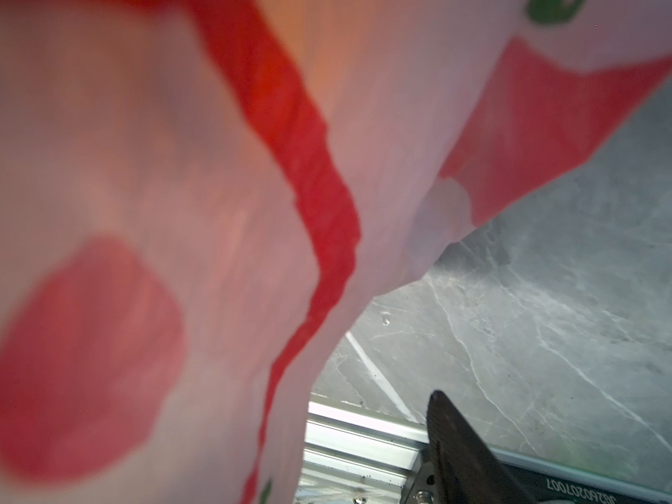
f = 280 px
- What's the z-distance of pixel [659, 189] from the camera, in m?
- 0.108 metres
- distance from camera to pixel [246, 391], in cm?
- 6.9 centimetres
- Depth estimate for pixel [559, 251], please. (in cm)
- 12.4 centimetres
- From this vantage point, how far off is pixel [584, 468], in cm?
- 17.4 centimetres
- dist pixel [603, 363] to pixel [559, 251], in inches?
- 2.7 inches
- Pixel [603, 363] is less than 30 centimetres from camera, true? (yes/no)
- yes
